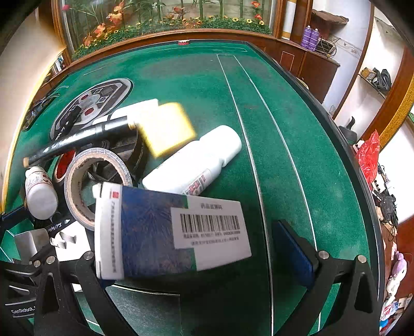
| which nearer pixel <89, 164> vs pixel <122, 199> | pixel <122, 199> |
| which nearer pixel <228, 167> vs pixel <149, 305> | pixel <149, 305> |
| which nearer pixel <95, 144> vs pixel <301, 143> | pixel <95, 144> |
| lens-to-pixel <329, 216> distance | 111 millimetres |
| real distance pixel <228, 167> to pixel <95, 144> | 127 millimetres |
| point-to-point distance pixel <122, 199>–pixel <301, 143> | 180 millimetres |
